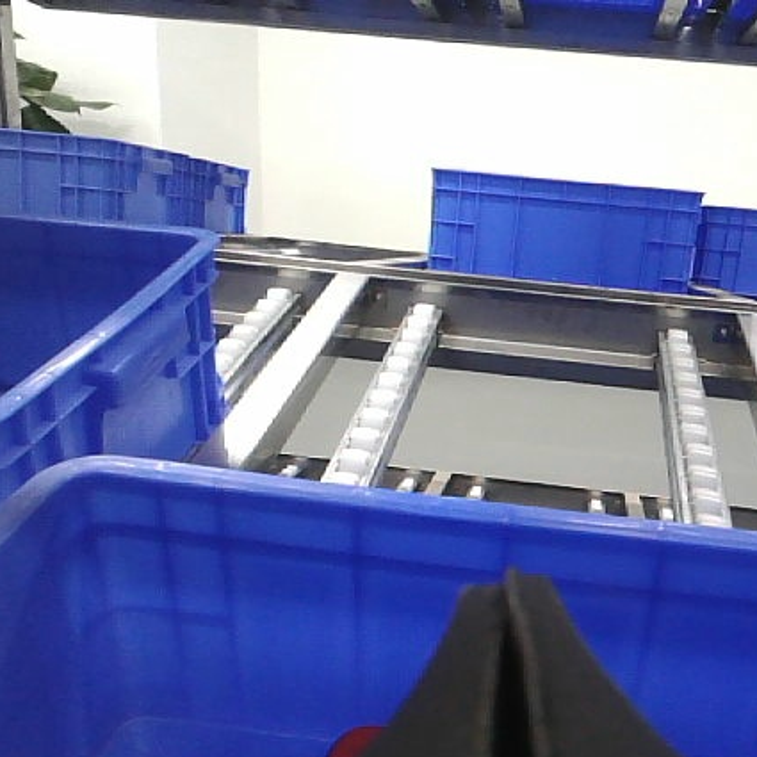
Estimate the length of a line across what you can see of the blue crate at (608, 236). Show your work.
Actual size ≈ 37.6 cm
Edge pixels: (433, 220), (695, 243)
Apparent size = √((695 − 433)² + (243 − 220)²) = 263 px
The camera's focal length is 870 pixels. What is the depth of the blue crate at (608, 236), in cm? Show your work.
Depth = focal length × actual size / apparent size = 870 × 37.6 / 263 = 124.4 cm
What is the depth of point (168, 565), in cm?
41.4
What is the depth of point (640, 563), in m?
0.383
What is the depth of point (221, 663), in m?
0.440
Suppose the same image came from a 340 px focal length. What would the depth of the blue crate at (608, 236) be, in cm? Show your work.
Depth = focal length × actual size / apparent size = 340 × 37.6 / 263 = 48.6 cm
